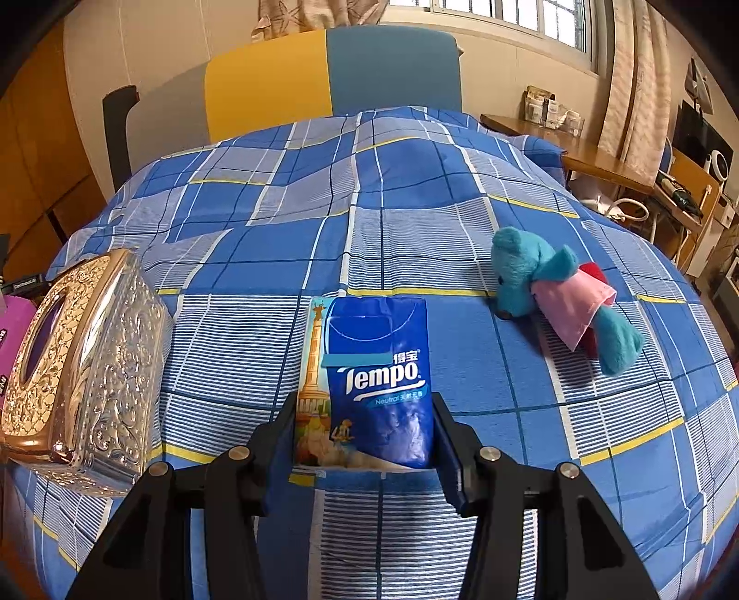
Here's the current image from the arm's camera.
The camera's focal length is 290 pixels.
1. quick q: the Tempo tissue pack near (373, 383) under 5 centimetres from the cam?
no
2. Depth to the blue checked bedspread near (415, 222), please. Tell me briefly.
Looks like 31.9 centimetres.
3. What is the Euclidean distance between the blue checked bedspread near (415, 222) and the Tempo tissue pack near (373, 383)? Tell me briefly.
roughly 26.2 centimetres
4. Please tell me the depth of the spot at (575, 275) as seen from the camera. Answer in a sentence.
It's roughly 16.0 centimetres from the lens.
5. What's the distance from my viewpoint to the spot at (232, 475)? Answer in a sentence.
I'd say 6.9 centimetres.
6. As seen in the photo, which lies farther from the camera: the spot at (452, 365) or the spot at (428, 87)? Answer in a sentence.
The spot at (428, 87) is further away.
